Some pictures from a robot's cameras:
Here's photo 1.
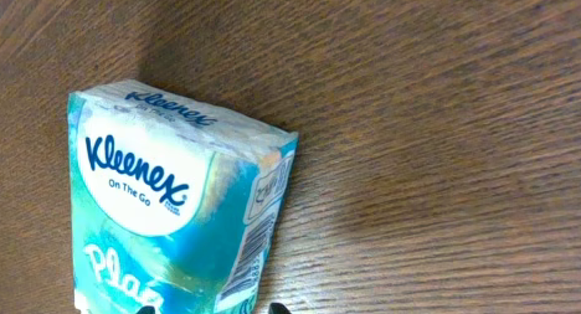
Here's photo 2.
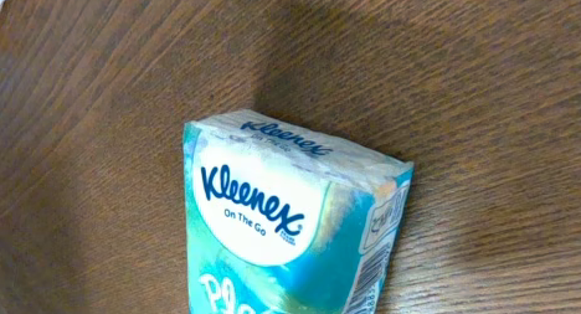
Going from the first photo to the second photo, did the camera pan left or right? Left
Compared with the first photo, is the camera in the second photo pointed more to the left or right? Left
